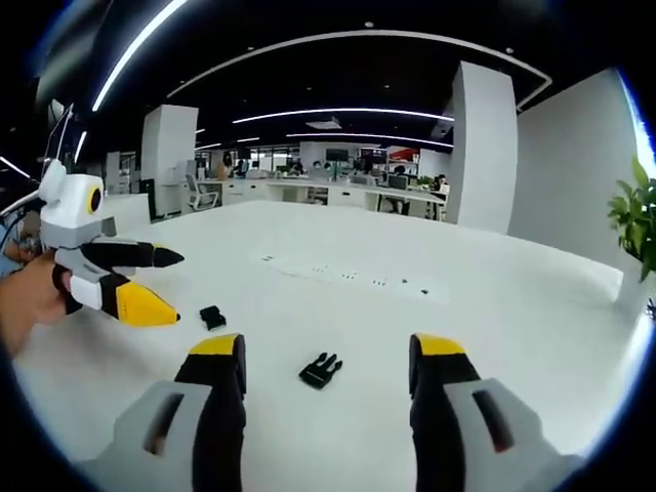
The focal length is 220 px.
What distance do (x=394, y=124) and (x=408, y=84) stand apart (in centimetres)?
177.0

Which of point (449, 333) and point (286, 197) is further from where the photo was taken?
point (286, 197)

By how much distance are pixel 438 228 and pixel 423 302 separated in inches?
18.49

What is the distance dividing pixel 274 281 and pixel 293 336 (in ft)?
0.343

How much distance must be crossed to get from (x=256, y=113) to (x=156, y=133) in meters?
2.385

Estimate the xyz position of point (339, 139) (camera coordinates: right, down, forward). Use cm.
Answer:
(32.4, -264.9, 480.6)

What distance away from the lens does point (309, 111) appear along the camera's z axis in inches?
160.87

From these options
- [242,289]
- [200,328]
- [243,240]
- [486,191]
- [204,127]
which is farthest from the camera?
[204,127]

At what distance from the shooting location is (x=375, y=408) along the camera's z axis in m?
0.117

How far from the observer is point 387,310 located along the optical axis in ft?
0.742

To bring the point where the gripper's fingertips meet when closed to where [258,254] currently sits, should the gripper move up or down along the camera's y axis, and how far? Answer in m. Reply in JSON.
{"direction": "up", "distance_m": 0.046}

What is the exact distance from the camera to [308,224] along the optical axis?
54.3 centimetres

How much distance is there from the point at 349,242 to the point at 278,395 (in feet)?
1.103

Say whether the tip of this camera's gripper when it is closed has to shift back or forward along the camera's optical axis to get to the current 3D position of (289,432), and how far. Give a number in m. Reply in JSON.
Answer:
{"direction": "back", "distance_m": 0.028}

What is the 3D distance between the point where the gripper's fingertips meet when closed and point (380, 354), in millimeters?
63

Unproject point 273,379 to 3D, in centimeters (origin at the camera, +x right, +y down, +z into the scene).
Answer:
(-3.9, 9.7, 13.7)

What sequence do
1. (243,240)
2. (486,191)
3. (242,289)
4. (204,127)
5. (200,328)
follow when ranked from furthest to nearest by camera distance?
(204,127)
(486,191)
(243,240)
(242,289)
(200,328)

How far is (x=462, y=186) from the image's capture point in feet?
7.197

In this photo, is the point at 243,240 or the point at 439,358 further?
the point at 243,240

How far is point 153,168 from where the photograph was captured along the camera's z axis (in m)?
3.218

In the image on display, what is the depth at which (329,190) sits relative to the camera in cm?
220.5

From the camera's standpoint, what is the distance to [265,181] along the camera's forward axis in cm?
254.1

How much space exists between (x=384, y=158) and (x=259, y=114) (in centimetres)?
311.8

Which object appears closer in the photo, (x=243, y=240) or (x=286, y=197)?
(x=243, y=240)

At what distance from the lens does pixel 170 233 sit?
16.85 inches

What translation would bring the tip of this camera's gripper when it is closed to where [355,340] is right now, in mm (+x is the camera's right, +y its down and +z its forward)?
(14, 27, 54)

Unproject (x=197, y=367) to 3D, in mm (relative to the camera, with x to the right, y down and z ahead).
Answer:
(-54, 49, 69)
